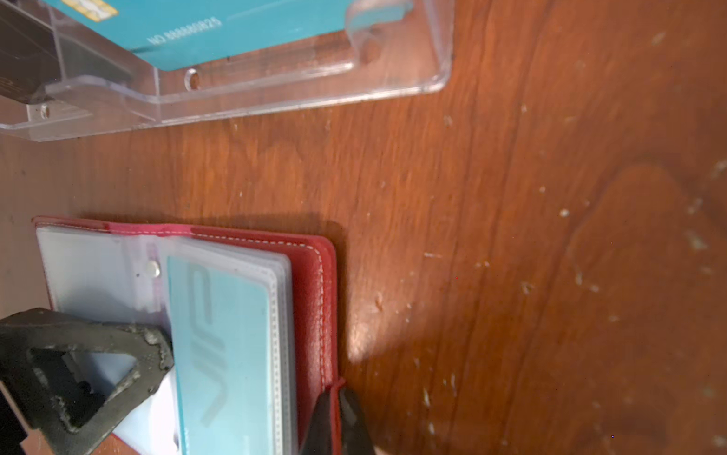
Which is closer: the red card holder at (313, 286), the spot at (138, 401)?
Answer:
The red card holder at (313, 286).
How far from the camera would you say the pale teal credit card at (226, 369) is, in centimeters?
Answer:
9.7 cm.
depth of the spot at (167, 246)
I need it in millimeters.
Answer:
105 mm.
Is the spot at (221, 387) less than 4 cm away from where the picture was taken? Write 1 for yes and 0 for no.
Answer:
0
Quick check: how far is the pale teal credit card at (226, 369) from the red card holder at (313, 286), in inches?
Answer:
1.6 in.
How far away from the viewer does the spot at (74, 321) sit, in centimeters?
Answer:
11.1 cm.
